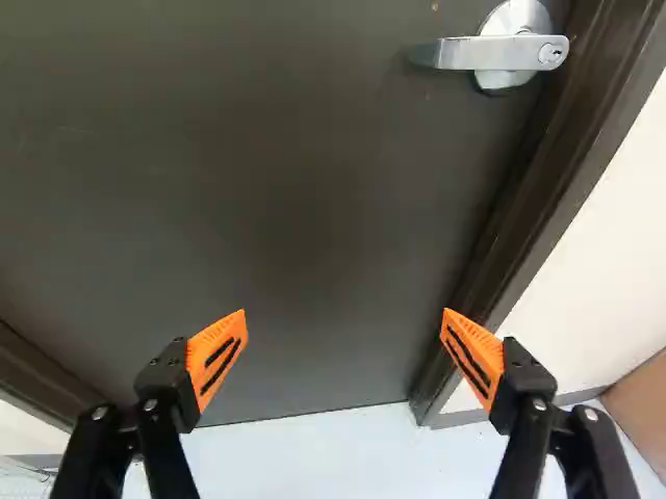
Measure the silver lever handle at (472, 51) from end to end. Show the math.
Physical span ≈ 14.6 cm
Endpoints: (408, 51), (567, 51)
Apparent span = 567 - 408 = 159 px
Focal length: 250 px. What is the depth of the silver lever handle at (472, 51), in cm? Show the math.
Distance = focal length · physical span / apparent span = 250 · 14.6 / 159 = 23.0 cm
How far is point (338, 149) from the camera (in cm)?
31.8
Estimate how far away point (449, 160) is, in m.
0.342
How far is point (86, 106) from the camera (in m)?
0.261
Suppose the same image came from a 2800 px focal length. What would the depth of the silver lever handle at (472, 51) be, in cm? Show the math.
Distance = focal length · physical span / apparent span = 2800 · 14.6 / 159 = 257.1 cm
